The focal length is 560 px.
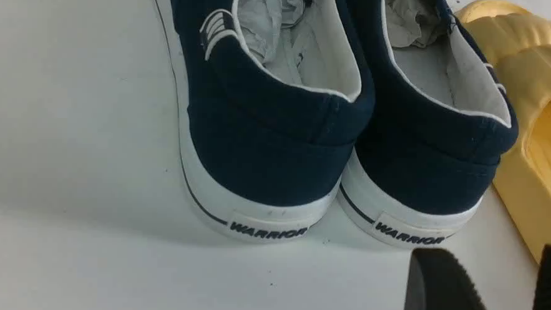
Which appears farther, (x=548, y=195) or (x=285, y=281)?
(x=548, y=195)

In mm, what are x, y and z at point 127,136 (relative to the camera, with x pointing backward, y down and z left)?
(-241, -8, 63)

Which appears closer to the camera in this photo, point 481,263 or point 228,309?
point 228,309

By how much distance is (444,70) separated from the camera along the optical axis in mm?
297

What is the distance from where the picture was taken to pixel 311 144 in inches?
7.39

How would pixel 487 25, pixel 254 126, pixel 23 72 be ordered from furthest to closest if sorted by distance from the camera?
pixel 487 25
pixel 23 72
pixel 254 126

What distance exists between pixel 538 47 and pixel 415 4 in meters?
0.074

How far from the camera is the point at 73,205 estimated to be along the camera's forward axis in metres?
0.212

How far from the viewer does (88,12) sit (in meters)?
0.283

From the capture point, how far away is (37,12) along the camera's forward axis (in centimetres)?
27.1

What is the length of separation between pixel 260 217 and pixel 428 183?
0.221ft

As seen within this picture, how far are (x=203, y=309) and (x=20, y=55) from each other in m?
0.140

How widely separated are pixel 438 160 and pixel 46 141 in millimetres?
154

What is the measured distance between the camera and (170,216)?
22.3cm

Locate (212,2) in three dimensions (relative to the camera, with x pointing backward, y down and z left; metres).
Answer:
(-0.224, -0.061, 0.025)

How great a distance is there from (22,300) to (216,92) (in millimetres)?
93

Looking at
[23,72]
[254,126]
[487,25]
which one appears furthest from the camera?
[487,25]

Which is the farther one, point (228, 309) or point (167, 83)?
point (167, 83)

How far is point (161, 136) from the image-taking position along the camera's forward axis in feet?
0.811

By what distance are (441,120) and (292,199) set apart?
62 millimetres

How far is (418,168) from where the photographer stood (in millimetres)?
220

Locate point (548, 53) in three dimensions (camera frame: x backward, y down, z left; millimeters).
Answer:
(-301, -54, -146)

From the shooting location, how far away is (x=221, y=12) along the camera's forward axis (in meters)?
0.213
